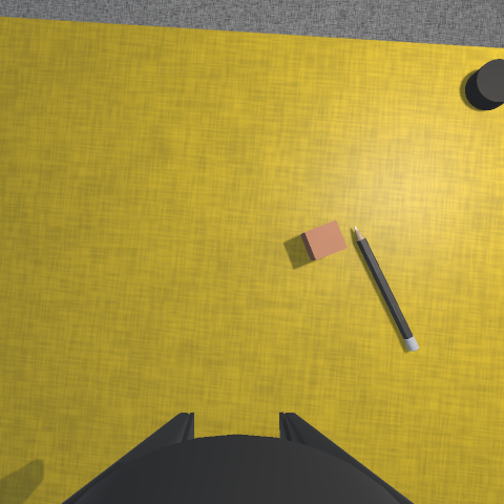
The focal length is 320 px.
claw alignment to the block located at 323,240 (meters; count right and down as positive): [0.083, -0.078]
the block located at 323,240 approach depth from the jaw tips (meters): 0.181
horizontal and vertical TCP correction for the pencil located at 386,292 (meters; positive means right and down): [0.150, -0.027]
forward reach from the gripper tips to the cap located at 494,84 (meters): 0.187
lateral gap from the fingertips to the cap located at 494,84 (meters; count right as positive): 0.251
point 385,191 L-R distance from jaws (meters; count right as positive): 0.154
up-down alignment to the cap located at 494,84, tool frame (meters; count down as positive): -0.231
